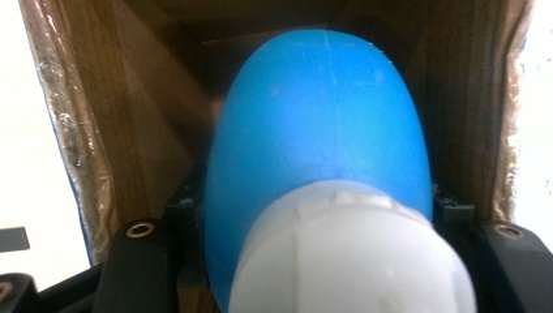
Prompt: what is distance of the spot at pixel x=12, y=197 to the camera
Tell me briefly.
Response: Roughly 0.243 m.

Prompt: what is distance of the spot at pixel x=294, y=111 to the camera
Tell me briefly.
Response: Roughly 0.079 m.

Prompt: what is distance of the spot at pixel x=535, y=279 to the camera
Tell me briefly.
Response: Roughly 0.062 m.

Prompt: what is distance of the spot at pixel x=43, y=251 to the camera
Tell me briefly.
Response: Roughly 0.253 m.

